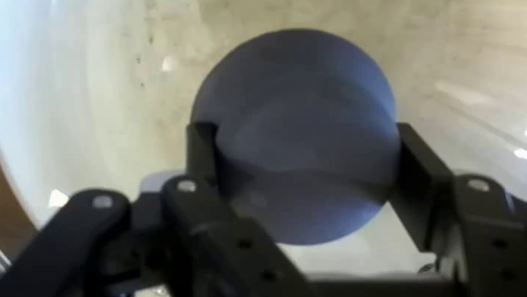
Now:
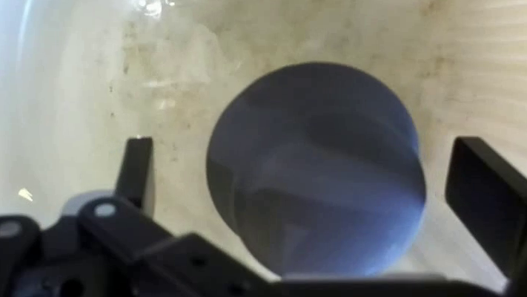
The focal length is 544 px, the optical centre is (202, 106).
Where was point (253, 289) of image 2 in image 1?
on the gripper
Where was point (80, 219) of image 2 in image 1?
on the gripper
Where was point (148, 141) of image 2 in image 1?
moved
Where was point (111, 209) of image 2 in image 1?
on the gripper
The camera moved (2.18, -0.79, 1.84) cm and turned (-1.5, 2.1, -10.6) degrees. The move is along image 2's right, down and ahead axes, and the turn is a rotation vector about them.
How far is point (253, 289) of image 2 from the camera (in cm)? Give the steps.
Match in image 1: it moves with the camera, so can't triangulate
Depth ≈ 8.5 cm
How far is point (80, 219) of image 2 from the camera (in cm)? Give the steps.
Match in image 1: it moves with the camera, so can't triangulate
Depth ≈ 11.2 cm
